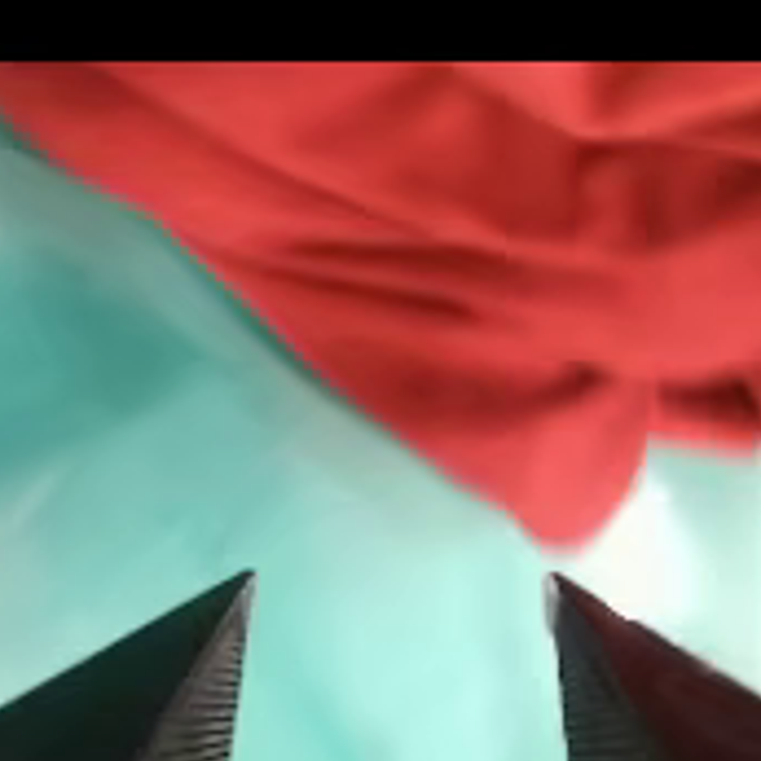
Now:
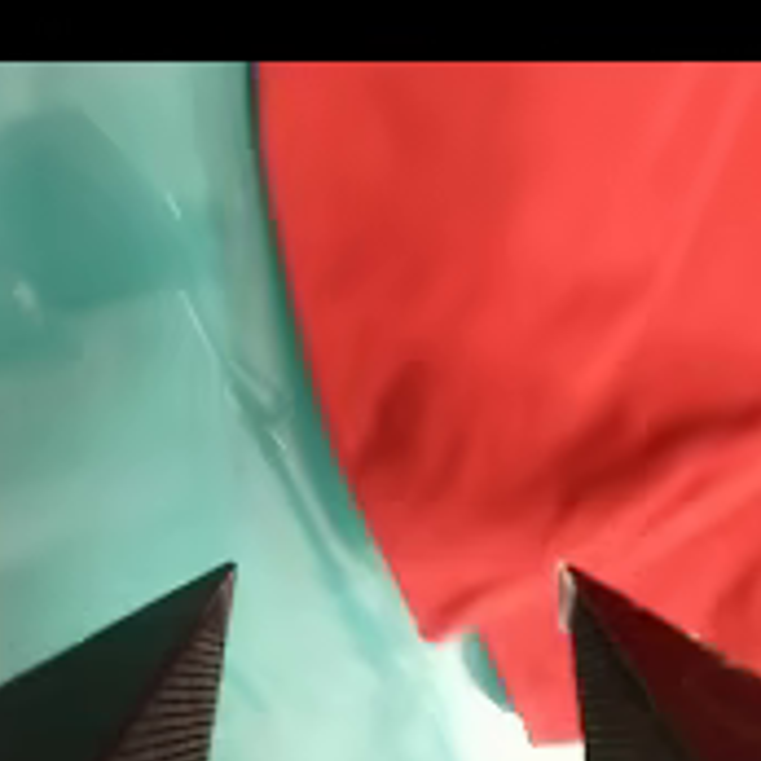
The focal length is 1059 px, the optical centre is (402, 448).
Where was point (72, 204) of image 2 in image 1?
out of view
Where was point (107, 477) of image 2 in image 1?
out of view
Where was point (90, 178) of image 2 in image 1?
out of view
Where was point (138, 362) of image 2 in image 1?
out of view
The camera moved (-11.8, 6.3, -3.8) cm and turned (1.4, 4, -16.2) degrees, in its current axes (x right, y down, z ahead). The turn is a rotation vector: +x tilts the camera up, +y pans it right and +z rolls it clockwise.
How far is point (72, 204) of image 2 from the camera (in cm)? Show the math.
Match in image 1: out of view, so can't triangulate
Depth ~ 20.3 cm
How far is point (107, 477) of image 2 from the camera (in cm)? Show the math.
Match in image 1: out of view, so can't triangulate
Depth ~ 22.9 cm
